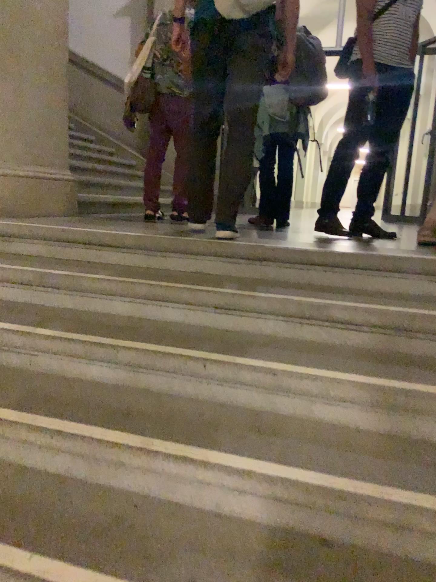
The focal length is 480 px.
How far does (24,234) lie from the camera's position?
2.46m

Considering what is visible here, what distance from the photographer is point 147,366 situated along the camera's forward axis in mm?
1633

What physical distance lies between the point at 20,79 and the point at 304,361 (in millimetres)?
2375

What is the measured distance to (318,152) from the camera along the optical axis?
287cm

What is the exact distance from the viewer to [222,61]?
228cm

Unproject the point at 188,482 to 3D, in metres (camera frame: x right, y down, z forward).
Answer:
(-0.08, 0.53, 1.30)

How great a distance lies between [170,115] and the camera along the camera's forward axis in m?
3.50

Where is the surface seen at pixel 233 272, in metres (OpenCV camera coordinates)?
(0.07, -0.05, 2.04)

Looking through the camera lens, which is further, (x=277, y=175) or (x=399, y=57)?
(x=277, y=175)

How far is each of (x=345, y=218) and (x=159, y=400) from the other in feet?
6.18

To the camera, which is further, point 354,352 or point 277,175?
point 277,175

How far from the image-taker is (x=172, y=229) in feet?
7.93

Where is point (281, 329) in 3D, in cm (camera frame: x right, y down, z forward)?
(24, 16, 175)

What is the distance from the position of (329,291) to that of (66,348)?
1012 mm

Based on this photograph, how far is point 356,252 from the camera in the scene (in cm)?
211

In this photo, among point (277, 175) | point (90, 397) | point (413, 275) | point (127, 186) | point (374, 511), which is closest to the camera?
point (374, 511)

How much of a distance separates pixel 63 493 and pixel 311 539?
660 mm

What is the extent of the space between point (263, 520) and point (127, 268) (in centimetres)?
125

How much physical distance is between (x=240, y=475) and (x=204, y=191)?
1.61 metres

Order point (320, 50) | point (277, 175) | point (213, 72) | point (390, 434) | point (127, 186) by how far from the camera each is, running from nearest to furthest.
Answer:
point (390, 434) < point (213, 72) < point (320, 50) < point (277, 175) < point (127, 186)

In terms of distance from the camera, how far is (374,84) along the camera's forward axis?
269cm

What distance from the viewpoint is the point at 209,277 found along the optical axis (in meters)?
2.01

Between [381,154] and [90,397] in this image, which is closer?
[90,397]
